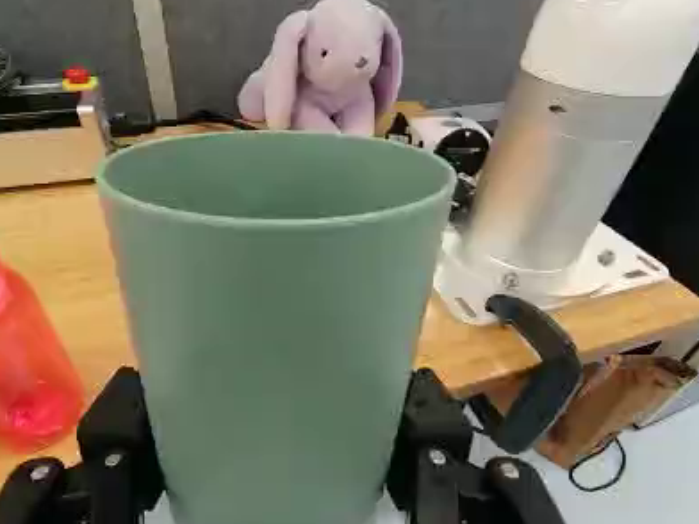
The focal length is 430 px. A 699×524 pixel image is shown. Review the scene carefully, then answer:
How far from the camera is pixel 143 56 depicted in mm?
673

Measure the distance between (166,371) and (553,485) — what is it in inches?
47.01

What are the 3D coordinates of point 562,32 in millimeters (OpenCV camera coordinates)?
(162, -178, 366)

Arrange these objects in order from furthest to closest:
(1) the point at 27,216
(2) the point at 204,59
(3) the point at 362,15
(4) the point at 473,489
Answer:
(2) the point at 204,59
(3) the point at 362,15
(1) the point at 27,216
(4) the point at 473,489

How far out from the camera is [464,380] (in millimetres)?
386

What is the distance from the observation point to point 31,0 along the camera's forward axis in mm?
565

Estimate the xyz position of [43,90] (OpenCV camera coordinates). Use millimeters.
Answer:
(-419, -238, 527)

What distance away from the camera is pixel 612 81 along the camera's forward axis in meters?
0.359

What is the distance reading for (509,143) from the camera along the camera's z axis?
0.425m

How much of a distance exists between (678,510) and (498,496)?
1245 mm

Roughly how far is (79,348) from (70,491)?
0.979ft

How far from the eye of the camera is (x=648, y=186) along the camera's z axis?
3.271 ft

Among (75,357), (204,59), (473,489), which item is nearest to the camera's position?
(473,489)

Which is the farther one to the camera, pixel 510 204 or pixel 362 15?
pixel 362 15

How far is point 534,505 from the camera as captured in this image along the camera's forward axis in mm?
116

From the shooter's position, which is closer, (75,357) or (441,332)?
(75,357)

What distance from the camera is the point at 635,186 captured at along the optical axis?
1.013 meters

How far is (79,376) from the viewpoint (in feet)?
1.082

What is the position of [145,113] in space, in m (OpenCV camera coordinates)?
(-0.370, -0.271, 0.727)

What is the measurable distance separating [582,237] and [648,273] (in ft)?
0.372

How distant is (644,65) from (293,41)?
0.392m

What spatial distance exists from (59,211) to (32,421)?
335 mm

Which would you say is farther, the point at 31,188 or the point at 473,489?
the point at 31,188
